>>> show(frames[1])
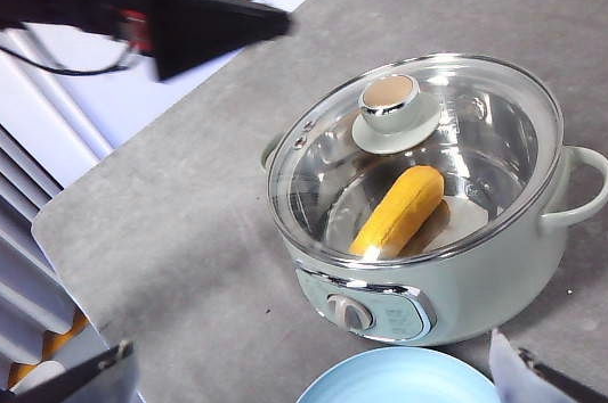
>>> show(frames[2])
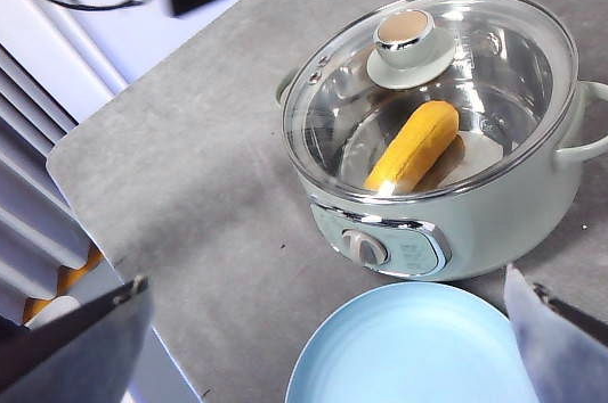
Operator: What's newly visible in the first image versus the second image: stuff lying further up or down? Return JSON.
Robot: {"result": "up"}
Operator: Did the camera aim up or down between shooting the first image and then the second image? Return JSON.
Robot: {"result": "down"}
